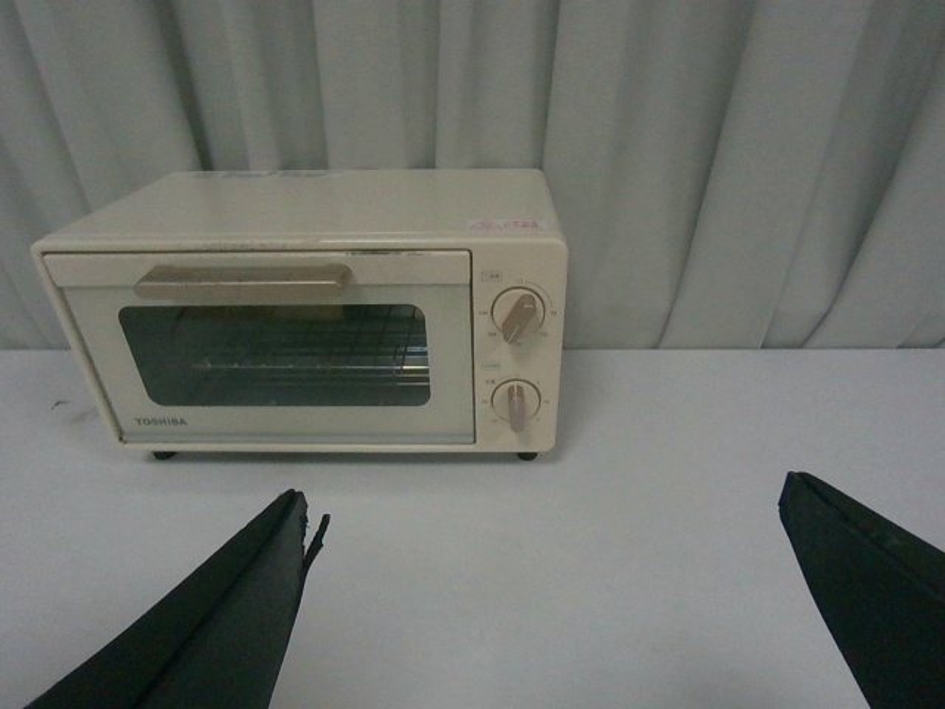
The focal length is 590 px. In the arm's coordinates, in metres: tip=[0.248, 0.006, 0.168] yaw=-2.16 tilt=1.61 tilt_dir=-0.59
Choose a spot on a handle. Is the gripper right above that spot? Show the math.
Handle: pixel (225, 284)
Spot straight below the gripper: below the picture
Gap right in the picture ≈ -0.165 m
Gap up in the picture ≈ 0.271 m
Picture right, in the arm's axes = (cos(yaw), sin(yaw)) = (cos(-2.16), sin(-2.16)) = (-0.556, -0.831)
Picture up, in the arm's axes = (-sin(yaw), cos(yaw)) = (0.831, -0.556)
Move = gap right * picture right + gap up * picture up = -0.165 * (-0.556, -0.831) + 0.271 * (0.831, -0.556) = (0.317, -0.014) m
Target = tip + move = (0.248, 0.006) + (0.317, -0.014) = (0.565, -0.008) m
Length of the move = sqrt(0.317^2 + (-0.014)^2) = 0.317 m
Lined up (within 0.02 m)? 0.317 >= 0.02, so no
